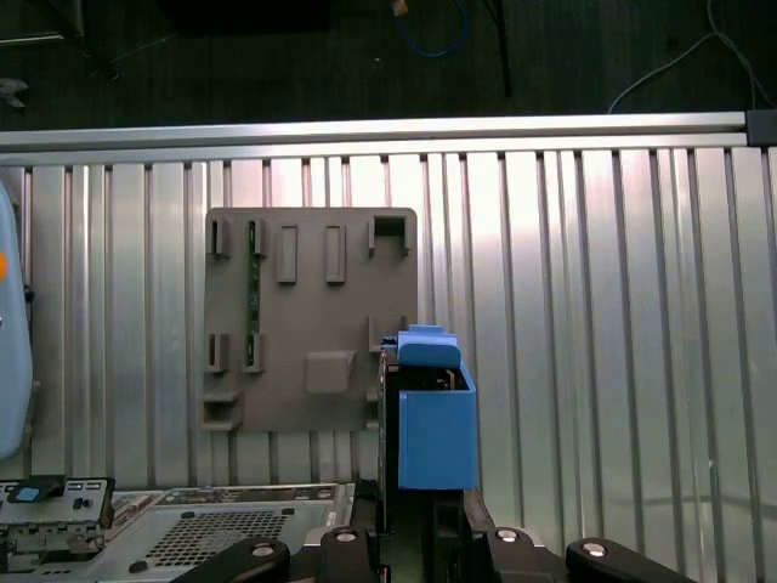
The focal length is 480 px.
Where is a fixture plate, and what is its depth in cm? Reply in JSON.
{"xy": [308, 316], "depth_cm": 46.5}
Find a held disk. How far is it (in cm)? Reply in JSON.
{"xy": [435, 419], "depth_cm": 12.1}
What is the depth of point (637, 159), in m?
0.49
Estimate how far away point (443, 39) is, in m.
1.32
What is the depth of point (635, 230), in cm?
48.8
